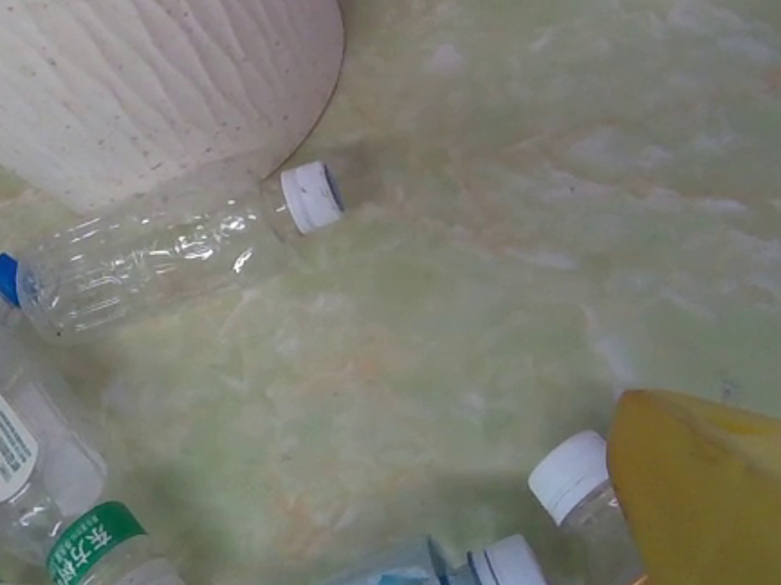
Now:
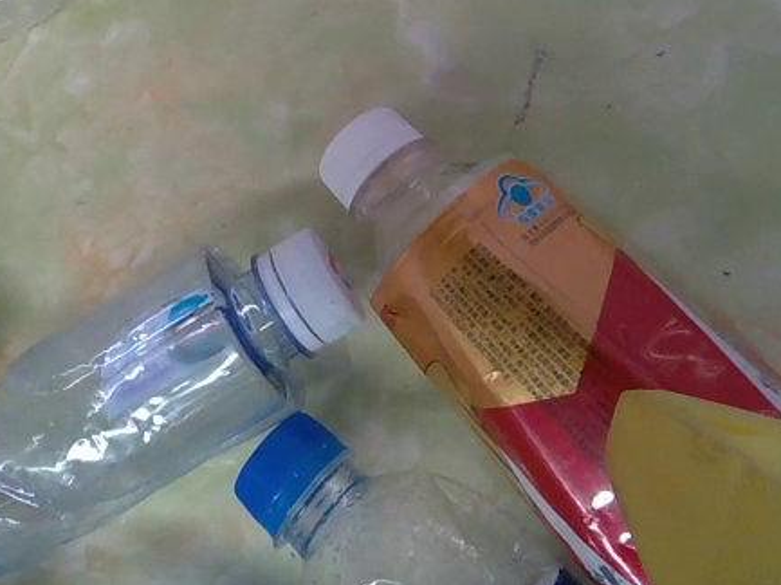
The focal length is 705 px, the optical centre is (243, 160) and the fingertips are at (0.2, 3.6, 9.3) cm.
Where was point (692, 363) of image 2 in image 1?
out of view
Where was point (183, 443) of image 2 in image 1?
out of view
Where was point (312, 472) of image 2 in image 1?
out of view
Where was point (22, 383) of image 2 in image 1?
out of view
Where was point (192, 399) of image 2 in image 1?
out of view
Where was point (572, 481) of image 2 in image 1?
out of view
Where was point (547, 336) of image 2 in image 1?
out of view
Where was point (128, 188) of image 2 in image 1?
[333, 451]
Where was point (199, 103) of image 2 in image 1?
[400, 381]
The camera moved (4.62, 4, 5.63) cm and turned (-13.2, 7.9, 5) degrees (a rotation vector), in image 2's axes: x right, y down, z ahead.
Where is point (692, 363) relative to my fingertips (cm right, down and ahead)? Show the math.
In image 1: out of view, so can't triangulate
Depth ≈ 14.2 cm
Right of the camera ≈ 9.2 cm
Down from the camera ≈ 4.2 cm
Offset = (right, down, depth) - fingertips = (9.2, 4.2, 14.2) - (0.2, 3.6, 9.3) = (9.0, 0.6, 4.9) cm
Between the fingers? no
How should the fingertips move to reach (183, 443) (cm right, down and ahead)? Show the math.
In image 1: out of view, so can't triangulate
Depth ≈ 18.9 cm
Right of the camera = (x - centre x) * depth / focal length = (183 - 243) * 18.9 / 705 = -1.6 cm
Down from the camera = (y - centre y) * depth / focal length = (443 - 160) * 18.9 / 705 = 7.6 cm
Offset = (right, down, depth) - fingertips = (-1.6, 7.6, 18.9) - (0.2, 3.6, 9.3) = (-1.8, 4.0, 9.6) cm
Between the fingers? no
